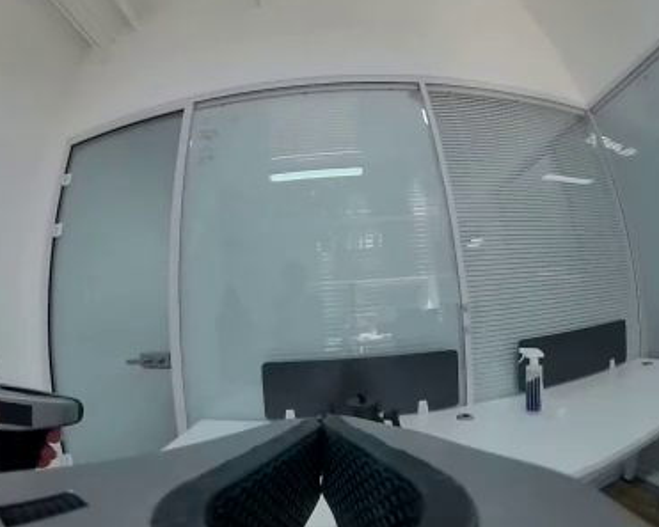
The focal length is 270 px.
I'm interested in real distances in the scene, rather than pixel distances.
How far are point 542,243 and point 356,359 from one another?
106.6cm

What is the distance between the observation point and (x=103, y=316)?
111.7 centimetres

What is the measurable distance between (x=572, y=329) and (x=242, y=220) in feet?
5.506

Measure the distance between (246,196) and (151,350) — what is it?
85.1cm

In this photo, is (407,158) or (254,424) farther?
(407,158)

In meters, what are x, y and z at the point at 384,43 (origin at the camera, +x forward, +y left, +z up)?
(1.385, -0.333, 1.348)

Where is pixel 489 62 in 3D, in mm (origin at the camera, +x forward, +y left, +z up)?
(1359, -1008, 1295)

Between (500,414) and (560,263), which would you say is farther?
(560,263)

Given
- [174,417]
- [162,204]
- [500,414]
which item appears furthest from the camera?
[162,204]

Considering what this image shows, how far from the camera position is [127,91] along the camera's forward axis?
1.380 metres

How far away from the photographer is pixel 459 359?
103.1cm

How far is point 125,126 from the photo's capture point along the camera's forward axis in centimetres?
133.2

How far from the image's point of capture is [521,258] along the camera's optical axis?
1112 millimetres

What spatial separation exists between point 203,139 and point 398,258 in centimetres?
115.5

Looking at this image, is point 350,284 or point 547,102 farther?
point 547,102

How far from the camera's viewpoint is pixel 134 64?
1.428m

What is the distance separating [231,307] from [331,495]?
1113 millimetres

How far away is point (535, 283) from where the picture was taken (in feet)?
3.565

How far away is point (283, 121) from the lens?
1.279 meters

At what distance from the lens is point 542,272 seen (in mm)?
1095

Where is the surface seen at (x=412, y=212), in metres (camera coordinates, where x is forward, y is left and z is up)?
(1.166, -0.372, 0.233)

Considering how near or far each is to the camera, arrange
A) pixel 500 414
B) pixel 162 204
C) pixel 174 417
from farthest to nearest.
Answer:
pixel 162 204
pixel 174 417
pixel 500 414

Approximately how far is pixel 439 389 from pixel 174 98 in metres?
2.057
